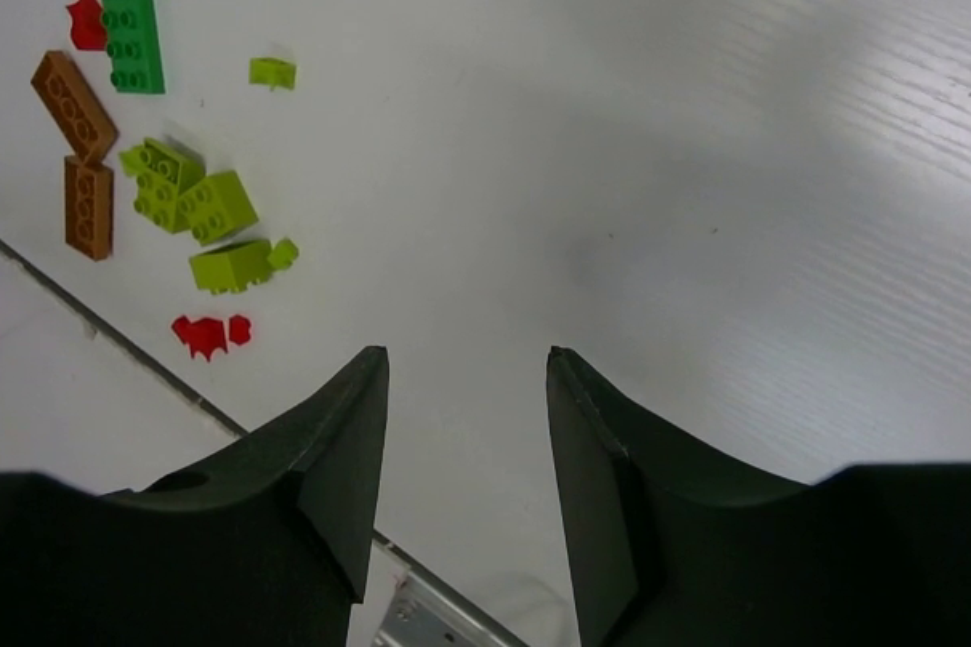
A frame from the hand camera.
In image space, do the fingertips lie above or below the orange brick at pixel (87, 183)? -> In the picture, the fingertips are below the orange brick at pixel (87, 183).
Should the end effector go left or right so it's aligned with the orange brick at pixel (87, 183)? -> It's left for the orange brick at pixel (87, 183).
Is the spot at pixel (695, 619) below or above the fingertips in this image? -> The spot at pixel (695, 619) appears below the fingertips in the image.
